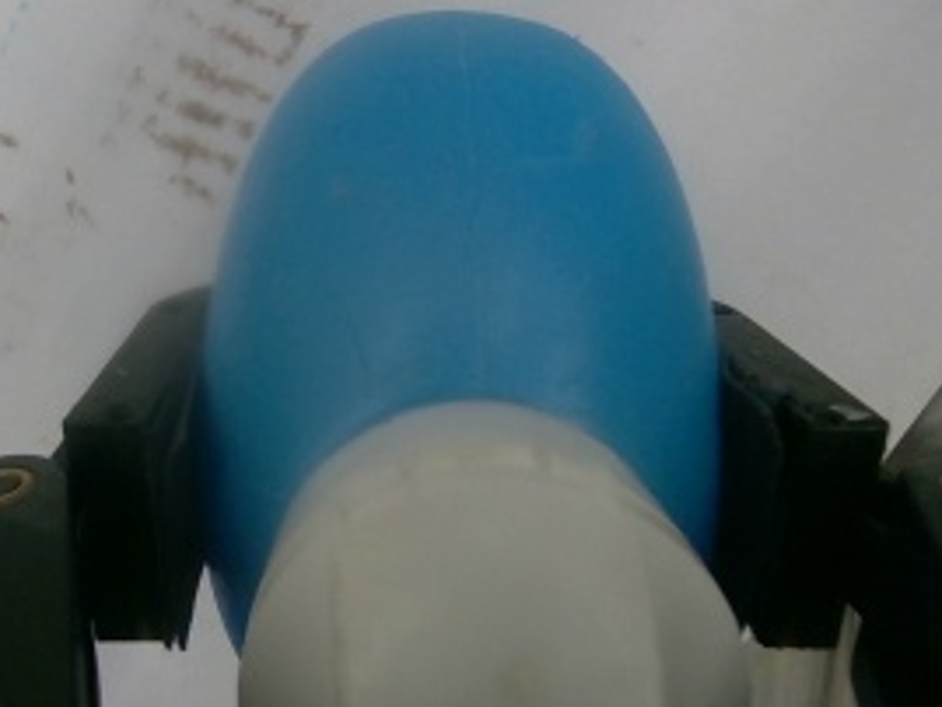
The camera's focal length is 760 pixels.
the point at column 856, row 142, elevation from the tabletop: 0cm
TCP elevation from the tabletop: 12cm
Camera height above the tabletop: 23cm
